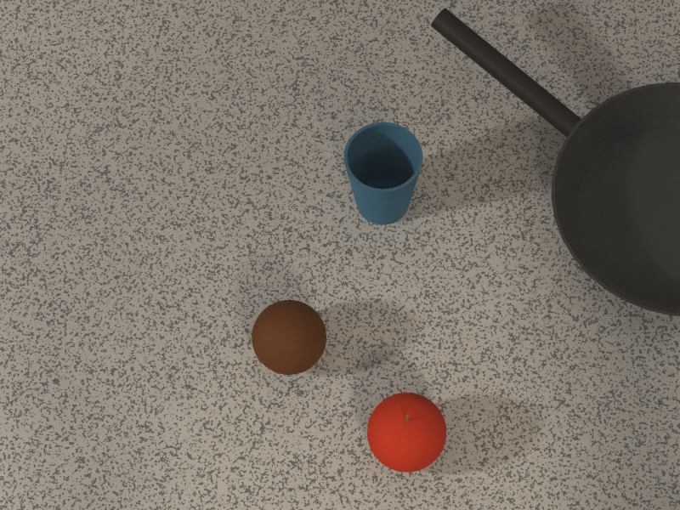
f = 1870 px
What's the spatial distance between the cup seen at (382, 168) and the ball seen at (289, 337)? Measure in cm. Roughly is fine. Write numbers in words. twenty-one centimetres
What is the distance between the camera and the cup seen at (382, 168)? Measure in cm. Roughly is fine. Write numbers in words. one hundred seventy-five centimetres
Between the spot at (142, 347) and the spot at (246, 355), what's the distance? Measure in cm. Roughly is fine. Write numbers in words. ten centimetres
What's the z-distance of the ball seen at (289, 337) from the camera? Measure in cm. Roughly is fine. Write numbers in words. one hundred sixty-three centimetres
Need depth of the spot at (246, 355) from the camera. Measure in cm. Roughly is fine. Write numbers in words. one hundred sixty-nine centimetres
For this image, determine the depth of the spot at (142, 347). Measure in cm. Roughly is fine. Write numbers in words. one hundred seventy centimetres
